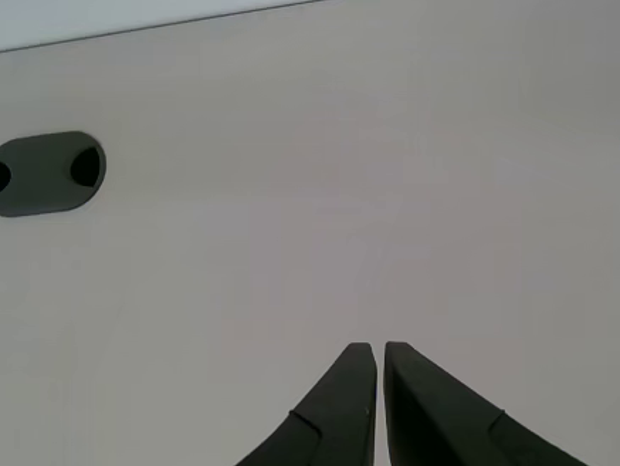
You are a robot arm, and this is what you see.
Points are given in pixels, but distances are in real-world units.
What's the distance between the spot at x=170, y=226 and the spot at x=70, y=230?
Around 7.7 cm.
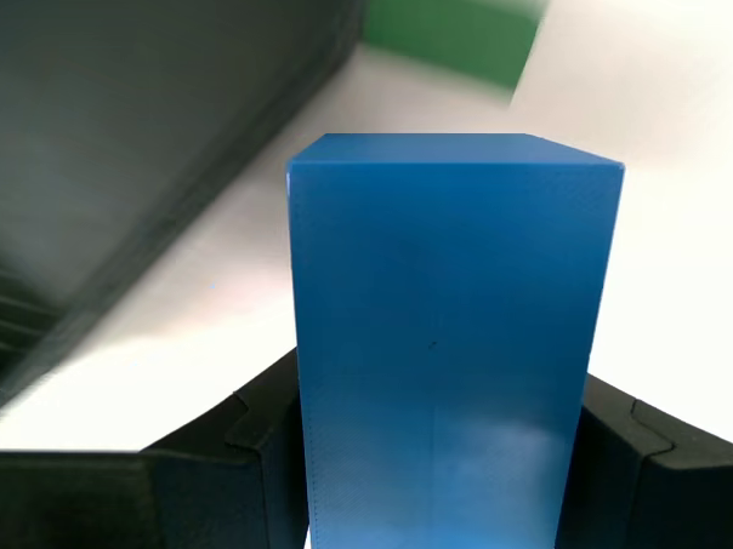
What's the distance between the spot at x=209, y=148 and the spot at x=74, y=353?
Around 9.1 cm.
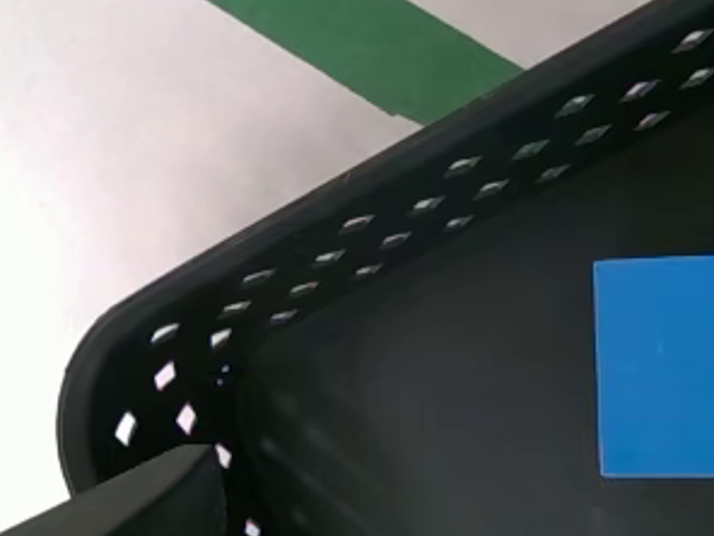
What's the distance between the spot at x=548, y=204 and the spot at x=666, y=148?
Around 2.9 cm.
